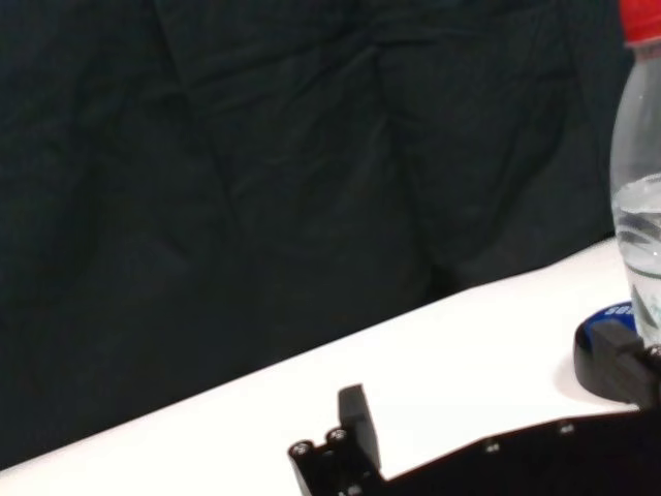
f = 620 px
**Question:** the depth at the point at (622, 87) (centimeters)?
**Answer:** 59.6 centimeters

**Question:** Quick one: depth of the point at (405, 402) (centimeters)?
**Answer:** 45.3 centimeters

**Question:** Straight-line distance, the point at (372, 120) to the point at (639, 146) (centimeters)?
**Answer:** 36.6 centimeters

**Question:** camera to the point at (566, 229) distance pls
Report lengths in centimeters.
**Answer:** 61.6 centimeters

**Question:** So how far is the point at (566, 229) from the point at (386, 245) (centimeters)?
**Answer:** 17.9 centimeters

